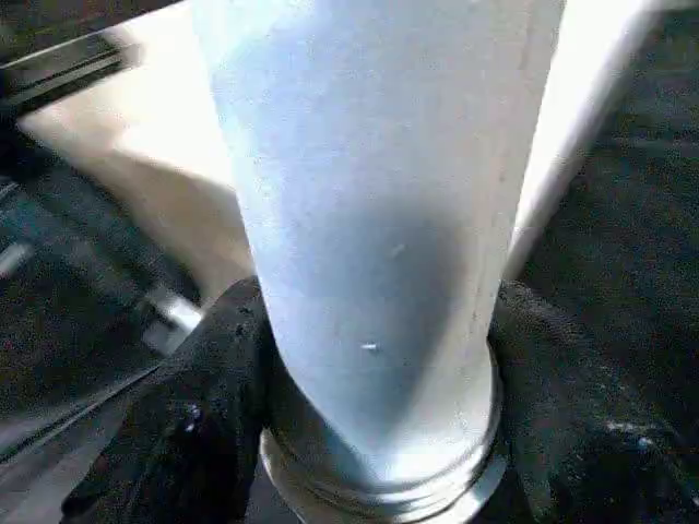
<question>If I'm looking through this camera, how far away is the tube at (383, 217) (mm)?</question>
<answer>Around 49 millimetres.</answer>
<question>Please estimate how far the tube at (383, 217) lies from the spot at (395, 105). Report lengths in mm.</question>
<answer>Around 12 millimetres.</answer>
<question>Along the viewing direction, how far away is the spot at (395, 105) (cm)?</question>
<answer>Around 4 centimetres.</answer>
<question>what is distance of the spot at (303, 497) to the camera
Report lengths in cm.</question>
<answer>Around 8 centimetres.</answer>
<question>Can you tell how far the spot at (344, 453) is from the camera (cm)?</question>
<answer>Around 8 centimetres.</answer>
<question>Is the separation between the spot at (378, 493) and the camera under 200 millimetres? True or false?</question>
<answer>True.</answer>
